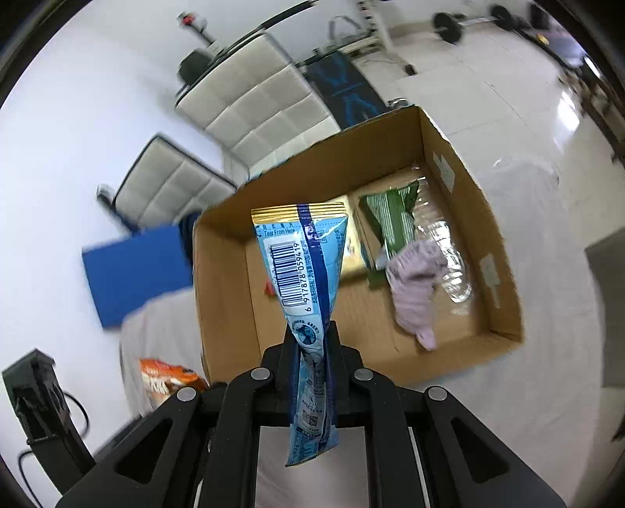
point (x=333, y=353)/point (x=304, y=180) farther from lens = Point (x=304, y=180)
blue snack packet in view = True
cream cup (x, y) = Not in frame
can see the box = True
